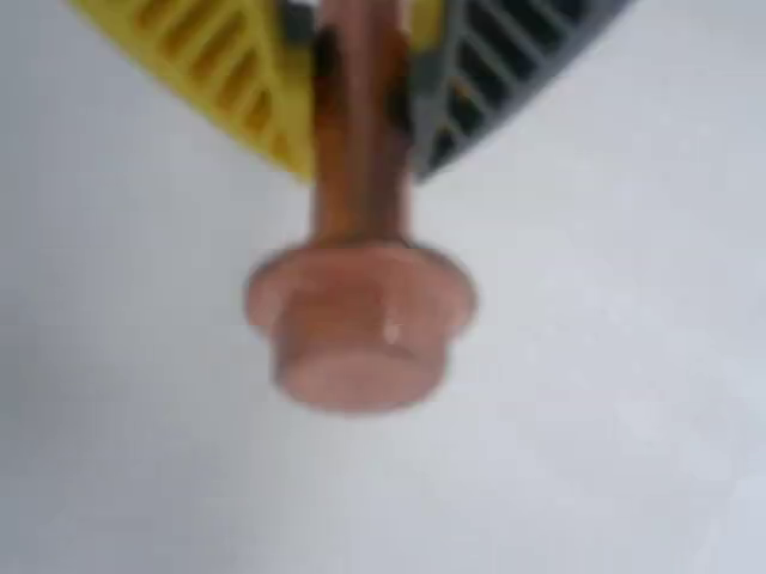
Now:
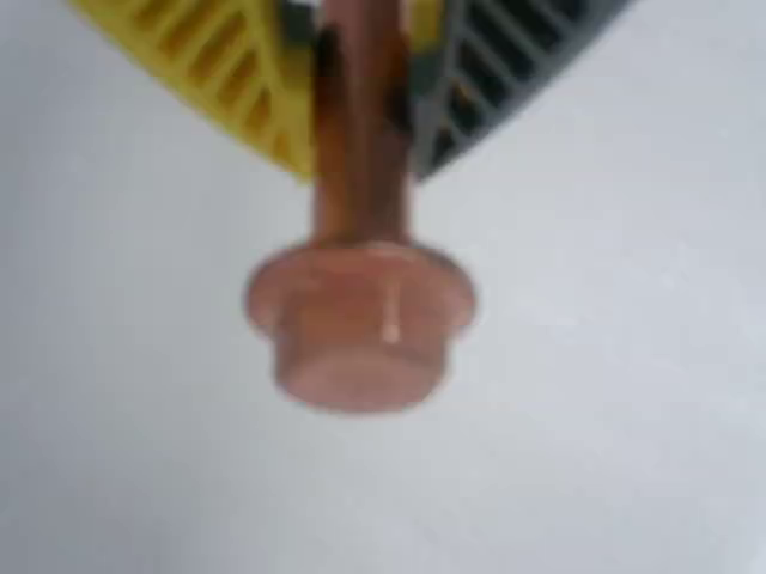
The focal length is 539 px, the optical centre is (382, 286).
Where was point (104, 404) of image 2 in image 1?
[64, 438]
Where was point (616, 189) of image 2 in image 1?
[671, 267]
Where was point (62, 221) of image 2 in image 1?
[29, 227]
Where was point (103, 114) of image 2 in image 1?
[87, 105]
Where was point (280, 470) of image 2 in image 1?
[256, 528]
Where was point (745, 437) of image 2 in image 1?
[754, 541]
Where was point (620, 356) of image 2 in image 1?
[643, 448]
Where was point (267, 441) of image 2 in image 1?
[244, 497]
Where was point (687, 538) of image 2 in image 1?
out of view
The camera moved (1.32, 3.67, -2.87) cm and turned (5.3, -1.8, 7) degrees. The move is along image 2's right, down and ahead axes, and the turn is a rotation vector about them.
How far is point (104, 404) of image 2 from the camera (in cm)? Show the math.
In image 1: (64, 438)
Lens distortion: small
Without the rotation = (64, 438) rotated by (-5.3, 1.8, -7) degrees = (100, 528)
Shift in y = 528 - 404 = 124 px
Pixels from centre = 528 - 286 = 242 px
Depth = (focal length * move down - pixels from centre * move ahead) / shift = (539 * 3.67 - 242 * (-2.87)) / 124 = (1978.13 - (-694.54)) / 124 = 2672.67 / 124 = 21.6 cm
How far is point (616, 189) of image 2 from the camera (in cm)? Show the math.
In image 1: (671, 267)
Lens distortion: small
Without the rotation = (671, 267) rotated by (-5.3, 1.8, -7) degrees = (691, 280)
Shift in y = 280 - 189 = 91 px
Pixels from centre = 280 - 286 = -6 px
Depth = (focal length * move down - pixels from centre * move ahead) / shift = (539 * 3.67 - (-6) * (-2.87)) / 91 = (1978.13 - 17.22) / 91 = 1960.91 / 91 = 21.5 cm
